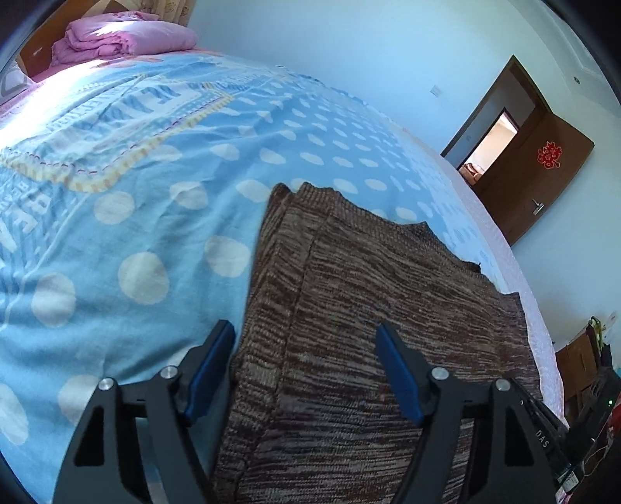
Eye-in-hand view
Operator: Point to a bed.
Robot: (155,174)
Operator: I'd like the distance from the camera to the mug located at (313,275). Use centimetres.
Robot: Not found
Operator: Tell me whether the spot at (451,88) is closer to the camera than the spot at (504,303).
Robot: No
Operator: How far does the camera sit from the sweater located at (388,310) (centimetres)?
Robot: 14.9 centimeters
